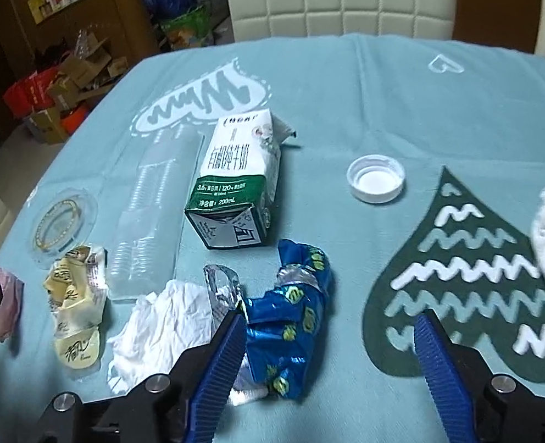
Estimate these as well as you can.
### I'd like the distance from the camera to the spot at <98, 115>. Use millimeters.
It's 413 millimeters away.

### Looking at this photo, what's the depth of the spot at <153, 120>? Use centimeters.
I'd estimate 36.0 centimeters.

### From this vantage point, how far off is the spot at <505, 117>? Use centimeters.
26.2 centimeters from the camera.

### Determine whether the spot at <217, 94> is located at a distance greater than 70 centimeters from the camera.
No.

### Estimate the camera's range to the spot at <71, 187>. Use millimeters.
I'd estimate 317 millimeters.

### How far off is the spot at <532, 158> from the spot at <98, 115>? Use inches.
Around 20.1 inches.

